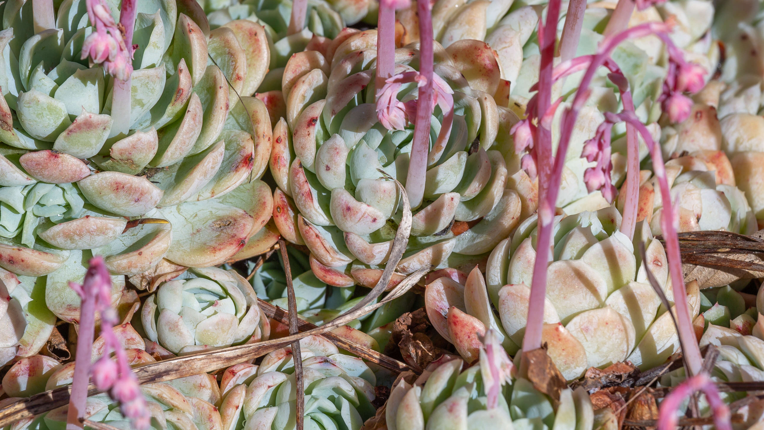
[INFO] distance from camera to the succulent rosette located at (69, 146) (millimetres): 381
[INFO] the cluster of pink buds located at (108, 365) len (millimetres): 38
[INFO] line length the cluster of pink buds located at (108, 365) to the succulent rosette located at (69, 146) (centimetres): 9.7
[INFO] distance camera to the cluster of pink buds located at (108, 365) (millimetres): 303
